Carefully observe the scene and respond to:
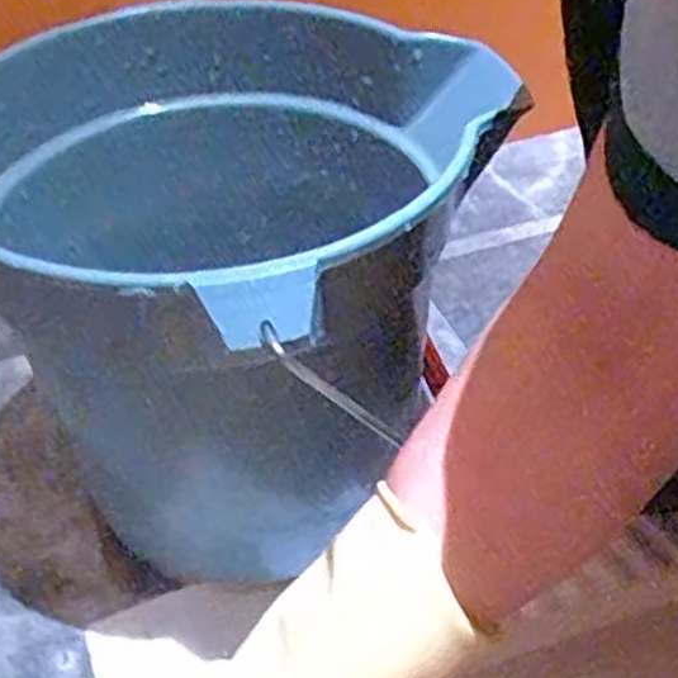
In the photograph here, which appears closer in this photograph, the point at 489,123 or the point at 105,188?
the point at 489,123

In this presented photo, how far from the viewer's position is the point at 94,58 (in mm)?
528

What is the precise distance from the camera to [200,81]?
555 mm

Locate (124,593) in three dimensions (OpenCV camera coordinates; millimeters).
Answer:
(-132, 156, 541)

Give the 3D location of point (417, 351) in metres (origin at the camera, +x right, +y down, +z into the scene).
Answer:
(0.045, 0.008, 0.508)

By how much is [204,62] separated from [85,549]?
308 millimetres

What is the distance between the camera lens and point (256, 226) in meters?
0.594

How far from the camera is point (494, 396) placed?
33.4cm

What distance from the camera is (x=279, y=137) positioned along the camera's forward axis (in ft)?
1.875

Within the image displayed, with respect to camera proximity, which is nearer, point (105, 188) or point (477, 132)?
point (477, 132)

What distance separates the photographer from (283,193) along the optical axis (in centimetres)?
58.8

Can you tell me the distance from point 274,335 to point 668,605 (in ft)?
1.232

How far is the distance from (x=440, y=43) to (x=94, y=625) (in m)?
0.385

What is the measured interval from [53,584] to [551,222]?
1.702 ft

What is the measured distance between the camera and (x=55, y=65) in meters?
0.517

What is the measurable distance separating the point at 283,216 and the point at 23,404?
249mm

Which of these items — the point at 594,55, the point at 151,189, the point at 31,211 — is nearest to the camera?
the point at 594,55

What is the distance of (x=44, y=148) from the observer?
0.531 metres

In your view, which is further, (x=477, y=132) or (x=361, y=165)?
(x=361, y=165)

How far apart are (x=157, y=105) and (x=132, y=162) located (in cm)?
3.8

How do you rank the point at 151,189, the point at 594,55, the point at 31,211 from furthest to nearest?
the point at 151,189, the point at 31,211, the point at 594,55

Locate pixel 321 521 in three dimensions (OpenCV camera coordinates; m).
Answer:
(-0.011, 0.113, 0.544)

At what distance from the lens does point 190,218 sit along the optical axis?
58.9 centimetres
